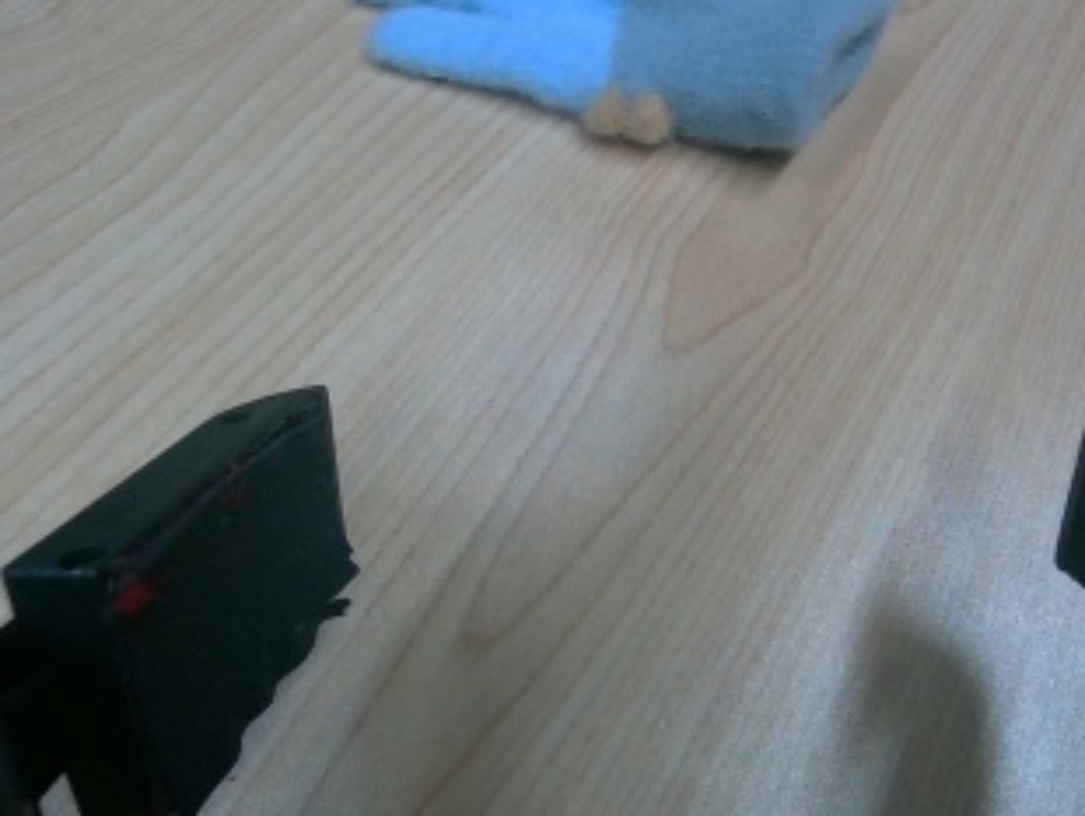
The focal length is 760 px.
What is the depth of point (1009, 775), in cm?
9.8
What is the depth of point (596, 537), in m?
0.12
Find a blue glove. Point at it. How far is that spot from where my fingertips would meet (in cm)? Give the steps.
Where the fingertips would meet: at (694, 446), depth ≈ 11.4 cm
Blue glove: at (705, 57), depth ≈ 15.4 cm
Ahead = object depth - fingertip depth = 15.4 - 11.4 = 4.0 cm
Right of the fingertips ≈ 0.6 cm
Down from the fingertips ≈ -7.6 cm
Total distance = sqrt(ahead^2 + right^2 + down^2) = sqrt(4.0^2 + 0.6^2 + (-7.6)^2) = 8.6 cm
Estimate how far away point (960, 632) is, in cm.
10.8
